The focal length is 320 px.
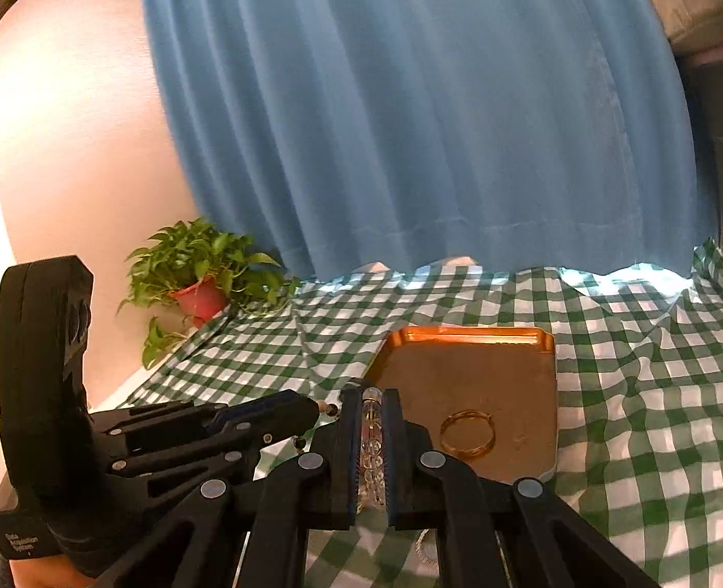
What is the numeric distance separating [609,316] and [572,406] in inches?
7.61

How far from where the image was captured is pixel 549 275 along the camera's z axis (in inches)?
19.70

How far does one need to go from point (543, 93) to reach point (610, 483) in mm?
533

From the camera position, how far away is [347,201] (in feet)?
2.365

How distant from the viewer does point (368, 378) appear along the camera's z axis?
1.394 feet

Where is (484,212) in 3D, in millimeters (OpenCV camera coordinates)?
(220, -150, 527)

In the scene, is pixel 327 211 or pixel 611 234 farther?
pixel 327 211

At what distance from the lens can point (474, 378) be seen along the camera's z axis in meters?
0.376

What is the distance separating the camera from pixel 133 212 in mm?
725

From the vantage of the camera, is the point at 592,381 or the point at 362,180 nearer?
the point at 592,381

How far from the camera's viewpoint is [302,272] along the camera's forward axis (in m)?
0.816

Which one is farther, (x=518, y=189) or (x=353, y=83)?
(x=353, y=83)

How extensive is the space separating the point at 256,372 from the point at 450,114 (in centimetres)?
57.8

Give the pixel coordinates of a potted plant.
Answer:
[196, 275]

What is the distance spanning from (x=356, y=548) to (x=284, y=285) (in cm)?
67.2

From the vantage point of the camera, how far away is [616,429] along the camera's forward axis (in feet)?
0.713

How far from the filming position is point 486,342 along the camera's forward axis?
0.432m

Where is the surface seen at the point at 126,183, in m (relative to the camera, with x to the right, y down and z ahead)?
(-0.685, -0.335, 0.695)
